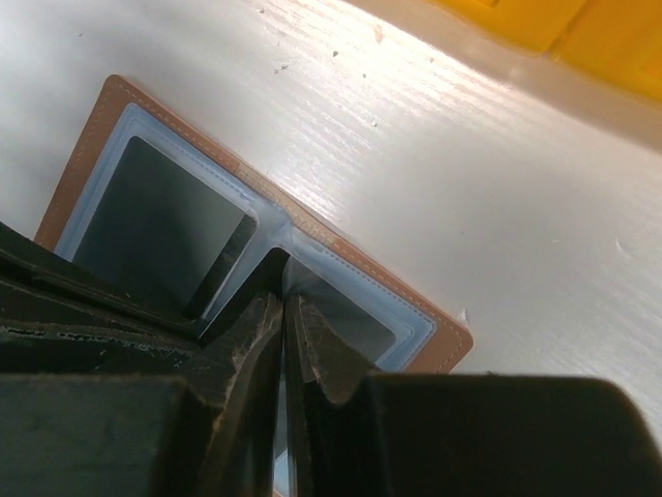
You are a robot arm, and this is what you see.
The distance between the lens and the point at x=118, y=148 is 6.4in.
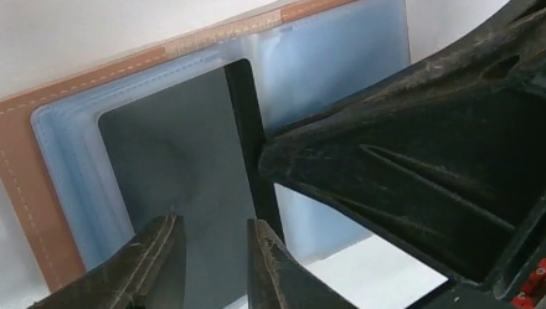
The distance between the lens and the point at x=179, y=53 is 6.7in.
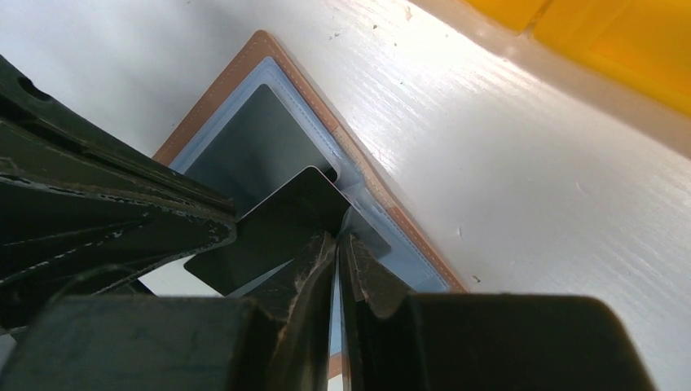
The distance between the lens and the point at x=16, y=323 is 4.5in.
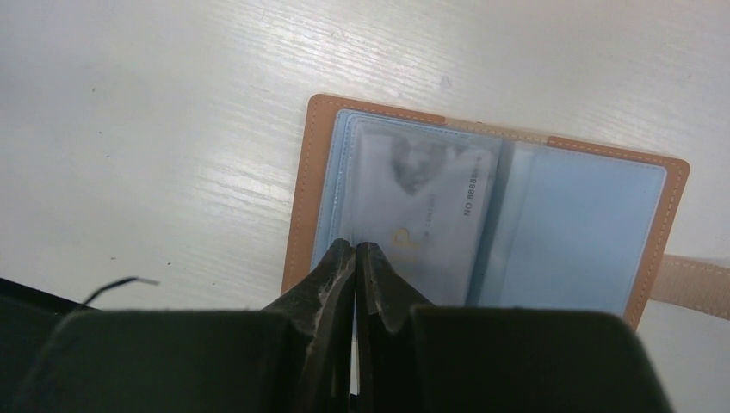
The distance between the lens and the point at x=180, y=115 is 6.6in.
